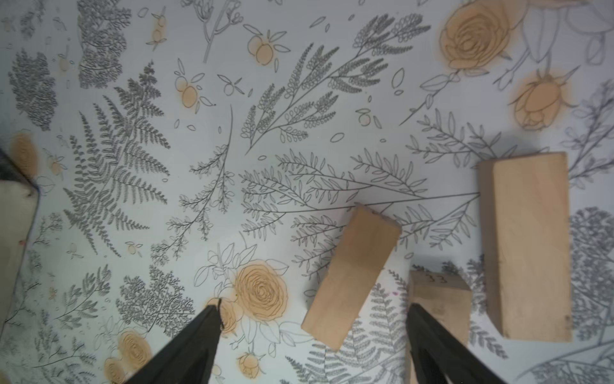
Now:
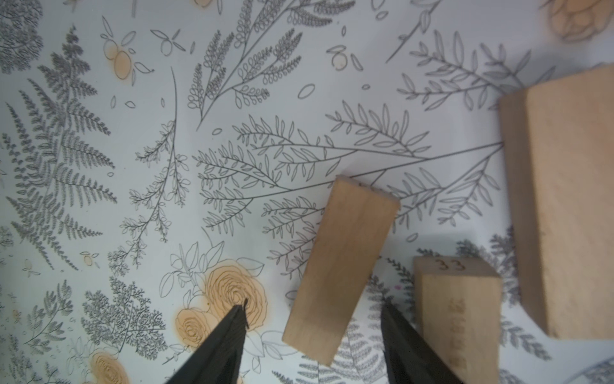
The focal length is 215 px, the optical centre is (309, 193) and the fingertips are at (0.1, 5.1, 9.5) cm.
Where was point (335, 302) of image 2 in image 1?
[346, 301]
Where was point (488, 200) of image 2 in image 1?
[467, 233]
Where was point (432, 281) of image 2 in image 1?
[422, 290]
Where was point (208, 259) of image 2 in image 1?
[241, 258]
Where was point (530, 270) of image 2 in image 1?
[493, 287]
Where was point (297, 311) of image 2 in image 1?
[315, 306]
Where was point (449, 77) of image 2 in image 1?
[443, 142]
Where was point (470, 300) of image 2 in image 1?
[448, 306]
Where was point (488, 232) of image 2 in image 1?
[465, 257]
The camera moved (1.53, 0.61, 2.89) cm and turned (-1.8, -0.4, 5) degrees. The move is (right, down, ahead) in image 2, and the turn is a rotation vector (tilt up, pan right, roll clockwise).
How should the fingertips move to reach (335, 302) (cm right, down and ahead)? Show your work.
In image 1: (346, 301)
Lens distortion: small
With the camera's turn undone = (346, 301) rotated by (1.8, 0.4, -5) degrees = (356, 289)
Shift in x = 356 − 335 = 21 px
Pixels from centre = 356 − 309 = 47 px
Depth = (focal length × move right − pixels from centre × move ahead) ÷ shift = (215 × 1.53 − 47 × 2.89) ÷ 21 = (328.95 − 135.83) ÷ 21 = 193.12 ÷ 21 = 9.2 cm
Right of the camera ≈ 1.1 cm
Down from the camera ≈ 4.4 cm
From the fingertips = (right, down, depth) − fingertips = (1.1, 4.4, 9.2) − (0.1, 5.1, 9.5) = (1.0, -0.7, -0.3) cm
Between the fingers? yes
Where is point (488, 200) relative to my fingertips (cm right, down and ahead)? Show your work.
In image 1: (467, 233)
Lens distortion: small
With the camera's turn undone = (467, 233) rotated by (1.8, 0.4, -5) degrees = (471, 212)
Shift in x = 471 − 488 = -17 px
Pixels from centre = 471 − 309 = 162 px
Depth = (focal length × move right − pixels from centre × move ahead) ÷ shift = (215 × 1.53 − 162 × 2.89) ÷ (-17) = (328.95 − 468.18) ÷ (-17) = -139.23 ÷ (-17) = 8.2 cm
Right of the camera = (x − centre x) × depth ÷ focal length = (488 − 309) × 8.2 ÷ 215 = 6.8 cm
Down from the camera = (y − centre y) × depth ÷ focal length = (200 − 193) × 8.2 ÷ 215 = 0.3 cm
From the fingertips = (right, down, depth) − fingertips = (6.8, 0.3, 8.2) − (0.1, 5.1, 9.5) = (6.7, -4.8, -1.3) cm
Between the fingers? no
